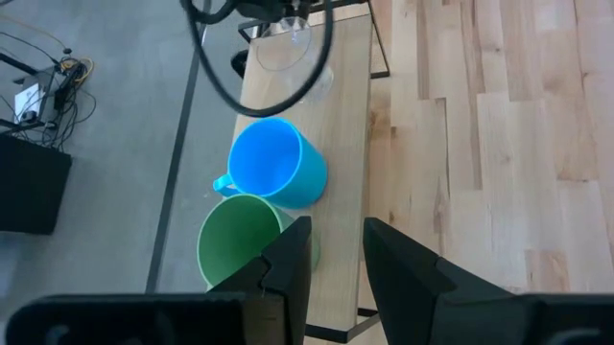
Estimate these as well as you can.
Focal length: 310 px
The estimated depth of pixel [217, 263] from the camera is 28.5cm.
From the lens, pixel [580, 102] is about 46.3cm away.
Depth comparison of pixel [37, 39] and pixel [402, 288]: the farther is pixel [37, 39].
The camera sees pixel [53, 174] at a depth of 219.3cm.
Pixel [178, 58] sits 222.2cm from the camera.
